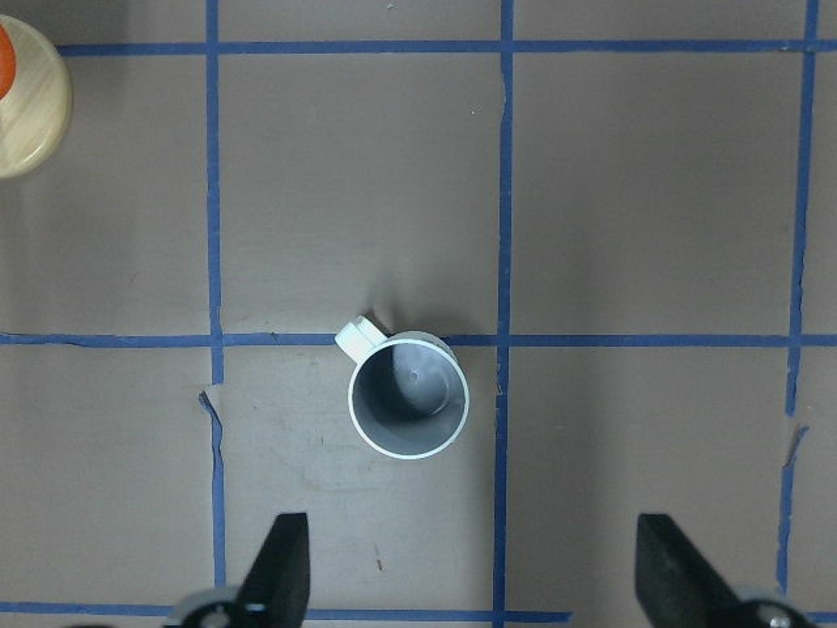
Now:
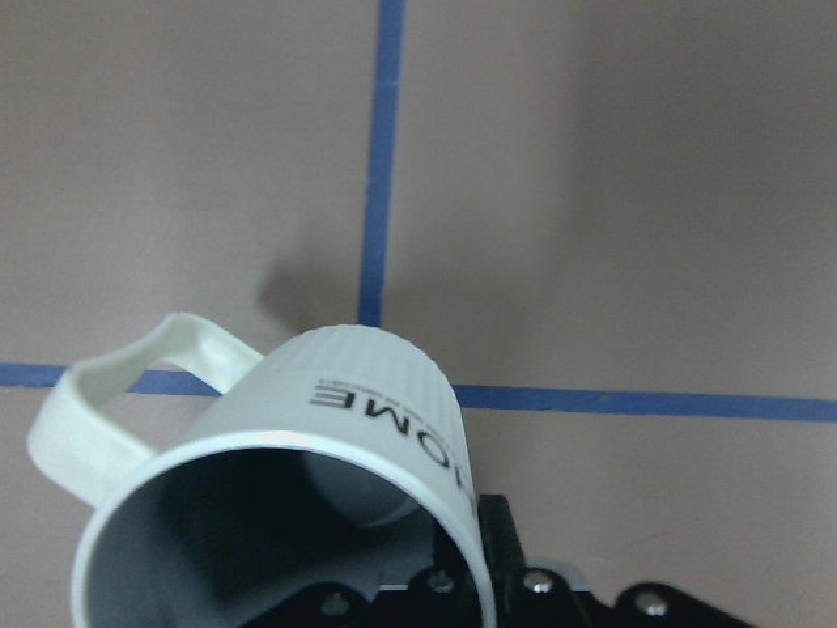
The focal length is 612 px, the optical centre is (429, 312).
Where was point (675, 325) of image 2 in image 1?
[606, 293]
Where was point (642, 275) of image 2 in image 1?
[588, 271]
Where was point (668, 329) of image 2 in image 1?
[603, 296]
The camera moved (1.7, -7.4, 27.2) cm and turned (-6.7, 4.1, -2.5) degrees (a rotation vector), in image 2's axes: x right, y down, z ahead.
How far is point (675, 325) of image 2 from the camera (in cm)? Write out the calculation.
Same point in image 1: (606, 293)
Lens distortion: small
With the camera's turn undone = (606, 293) rotated by (6.7, -4.1, 2.5) degrees = (563, 229)
Disparity in x = 563 − 675 = -112 px
Pixels from centre = 563 − 429 = 134 px
Depth = (focal length × move right − pixels from centre × move ahead) / disparity = (612 × 1.7 − 134 × 27.2) / (-112) = (1040.4 − 3644.8) / (-112) = -2604.4 / (-112) = 23.3 cm
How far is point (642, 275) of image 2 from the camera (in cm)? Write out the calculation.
Same point in image 1: (588, 271)
Lens distortion: small
With the camera's turn undone = (588, 271) rotated by (6.7, -4.1, 2.5) degrees = (547, 206)
Disparity in x = 547 − 642 = -95 px
Pixels from centre = 547 − 429 = 118 px
Depth = (focal length × move right − pixels from centre × move ahead) / disparity = (612 × 1.7 − 118 × 27.2) / (-95) = (1040.4 − 3209.6) / (-95) = -2169.2 / (-95) = 22.8 cm
